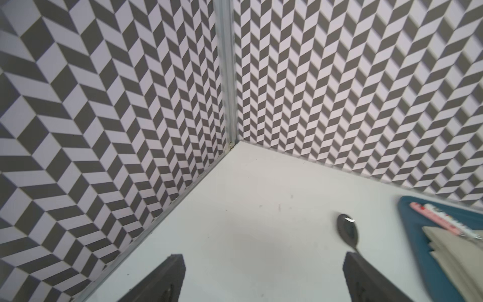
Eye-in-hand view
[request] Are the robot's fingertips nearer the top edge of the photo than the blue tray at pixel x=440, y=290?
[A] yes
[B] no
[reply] [A] yes
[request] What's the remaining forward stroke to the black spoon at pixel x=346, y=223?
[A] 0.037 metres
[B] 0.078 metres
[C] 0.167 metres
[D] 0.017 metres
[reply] [C] 0.167 metres
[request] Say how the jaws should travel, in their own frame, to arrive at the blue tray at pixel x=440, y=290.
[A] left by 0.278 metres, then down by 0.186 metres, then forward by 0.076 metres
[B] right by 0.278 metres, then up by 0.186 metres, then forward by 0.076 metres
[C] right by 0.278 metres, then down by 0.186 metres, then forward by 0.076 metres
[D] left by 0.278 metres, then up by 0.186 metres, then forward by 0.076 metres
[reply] [C] right by 0.278 metres, then down by 0.186 metres, then forward by 0.076 metres
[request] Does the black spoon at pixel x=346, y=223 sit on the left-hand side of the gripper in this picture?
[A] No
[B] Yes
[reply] [A] No
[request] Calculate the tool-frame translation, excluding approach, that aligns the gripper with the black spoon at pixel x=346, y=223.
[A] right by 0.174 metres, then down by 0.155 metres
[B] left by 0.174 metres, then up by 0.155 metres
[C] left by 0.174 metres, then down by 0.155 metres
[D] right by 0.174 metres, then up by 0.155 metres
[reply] [A] right by 0.174 metres, then down by 0.155 metres
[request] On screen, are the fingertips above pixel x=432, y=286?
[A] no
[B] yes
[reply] [B] yes
